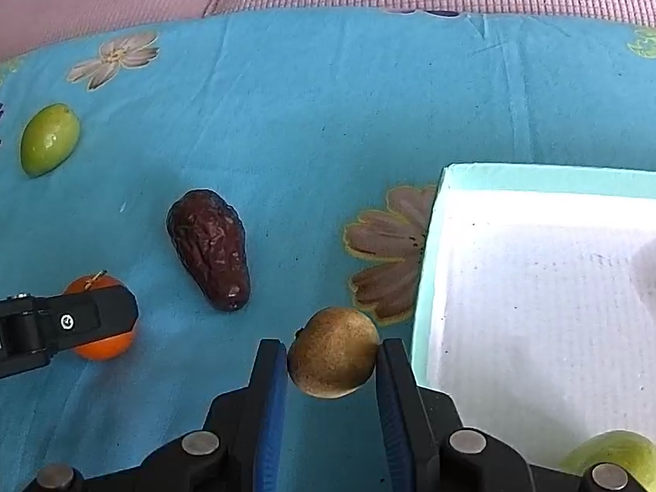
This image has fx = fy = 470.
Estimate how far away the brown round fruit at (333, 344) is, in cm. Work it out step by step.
Actual size ≈ 2.5 cm
Edge pixels: (333, 307), (333, 399)
Size in pixels = 399 − 307 = 92 px
Distance = focal length × actual size / size in pixels = 470 × 2.5 / 92 = 12.8 cm
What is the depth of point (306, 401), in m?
0.163
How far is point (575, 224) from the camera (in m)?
0.181
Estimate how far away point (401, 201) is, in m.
0.214
